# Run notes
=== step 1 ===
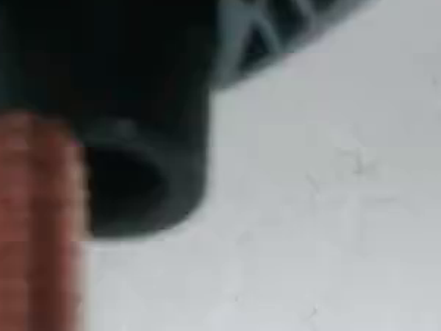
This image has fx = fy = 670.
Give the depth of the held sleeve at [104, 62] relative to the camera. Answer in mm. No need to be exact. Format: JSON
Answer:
{"result_mm": 73}
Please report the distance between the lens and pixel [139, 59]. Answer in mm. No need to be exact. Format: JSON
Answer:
{"result_mm": 74}
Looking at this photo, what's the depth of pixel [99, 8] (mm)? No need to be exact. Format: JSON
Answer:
{"result_mm": 75}
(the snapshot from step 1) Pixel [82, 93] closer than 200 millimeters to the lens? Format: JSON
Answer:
{"result": true}
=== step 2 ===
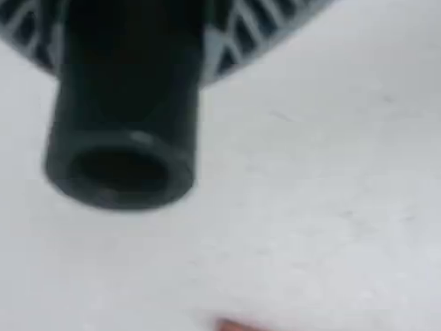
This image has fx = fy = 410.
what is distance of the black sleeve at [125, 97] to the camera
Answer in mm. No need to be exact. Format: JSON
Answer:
{"result_mm": 92}
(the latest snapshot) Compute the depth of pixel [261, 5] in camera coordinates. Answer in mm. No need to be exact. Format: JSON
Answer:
{"result_mm": 94}
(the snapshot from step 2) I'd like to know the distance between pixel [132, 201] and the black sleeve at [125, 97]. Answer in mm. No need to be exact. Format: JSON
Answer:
{"result_mm": 32}
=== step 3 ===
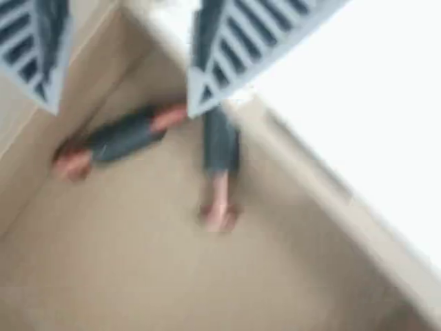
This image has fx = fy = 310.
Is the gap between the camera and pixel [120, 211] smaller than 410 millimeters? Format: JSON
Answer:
{"result": true}
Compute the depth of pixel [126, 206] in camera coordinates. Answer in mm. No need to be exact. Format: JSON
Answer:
{"result_mm": 245}
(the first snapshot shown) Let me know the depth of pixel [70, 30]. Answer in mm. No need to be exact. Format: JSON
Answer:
{"result_mm": 74}
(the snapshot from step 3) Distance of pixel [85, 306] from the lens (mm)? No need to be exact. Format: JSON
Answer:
{"result_mm": 223}
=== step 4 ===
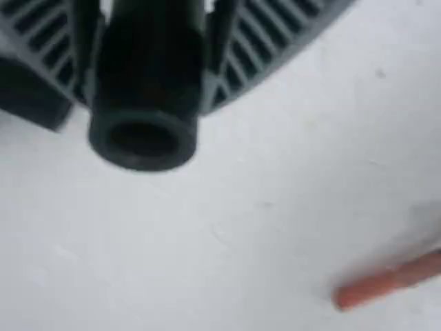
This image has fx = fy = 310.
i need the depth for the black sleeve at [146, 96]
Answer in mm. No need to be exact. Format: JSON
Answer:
{"result_mm": 101}
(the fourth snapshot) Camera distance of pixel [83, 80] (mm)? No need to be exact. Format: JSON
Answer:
{"result_mm": 115}
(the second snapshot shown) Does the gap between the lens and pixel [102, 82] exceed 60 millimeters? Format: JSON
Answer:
{"result": true}
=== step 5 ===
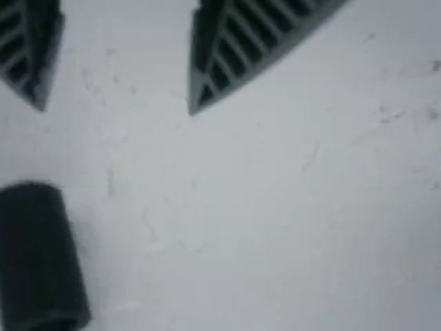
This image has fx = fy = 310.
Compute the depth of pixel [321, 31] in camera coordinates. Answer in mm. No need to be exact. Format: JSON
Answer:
{"result_mm": 161}
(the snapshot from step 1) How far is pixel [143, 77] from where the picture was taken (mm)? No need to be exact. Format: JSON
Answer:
{"result_mm": 74}
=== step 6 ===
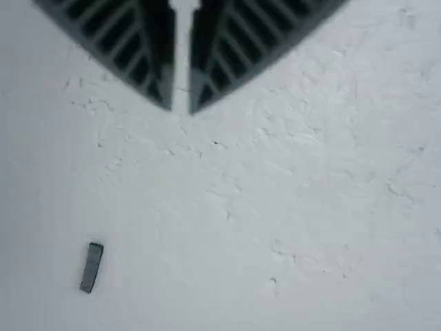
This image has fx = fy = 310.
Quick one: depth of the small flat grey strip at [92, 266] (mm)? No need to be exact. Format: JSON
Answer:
{"result_mm": 302}
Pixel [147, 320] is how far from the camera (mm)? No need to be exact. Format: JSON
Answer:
{"result_mm": 283}
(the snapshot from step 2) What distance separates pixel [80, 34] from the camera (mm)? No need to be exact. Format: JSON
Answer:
{"result_mm": 100}
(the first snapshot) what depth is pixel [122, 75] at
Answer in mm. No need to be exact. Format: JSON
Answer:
{"result_mm": 73}
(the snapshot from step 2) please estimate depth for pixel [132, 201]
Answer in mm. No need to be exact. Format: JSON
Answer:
{"result_mm": 112}
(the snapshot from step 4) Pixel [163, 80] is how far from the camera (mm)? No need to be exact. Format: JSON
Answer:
{"result_mm": 104}
